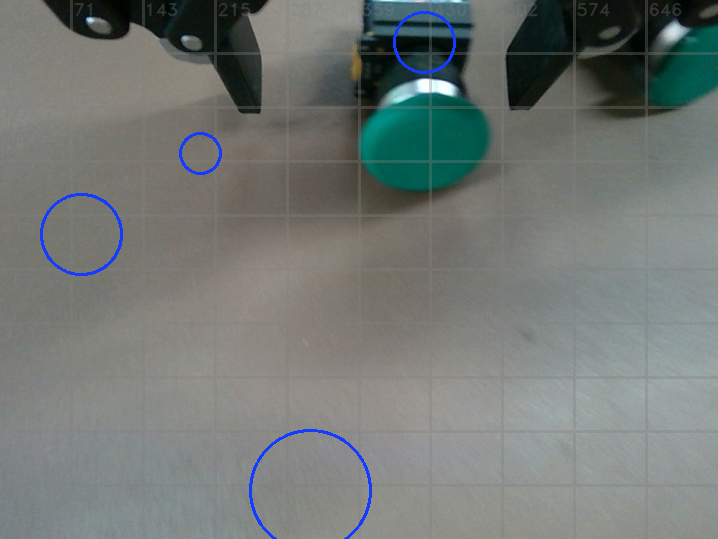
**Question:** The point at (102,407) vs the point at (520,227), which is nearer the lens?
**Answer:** The point at (102,407).

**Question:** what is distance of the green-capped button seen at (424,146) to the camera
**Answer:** 13.0 cm.

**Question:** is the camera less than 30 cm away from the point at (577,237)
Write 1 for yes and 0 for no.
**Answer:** 1

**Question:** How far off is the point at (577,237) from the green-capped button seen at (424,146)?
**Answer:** 5.9 cm.

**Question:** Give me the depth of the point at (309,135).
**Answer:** 15.2 cm.

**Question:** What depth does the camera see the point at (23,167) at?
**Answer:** 14.2 cm.

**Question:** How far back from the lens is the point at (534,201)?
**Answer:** 14.6 cm.

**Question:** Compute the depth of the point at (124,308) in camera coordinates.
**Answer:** 12.7 cm.

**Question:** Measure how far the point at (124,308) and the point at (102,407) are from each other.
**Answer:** 2.8 cm.

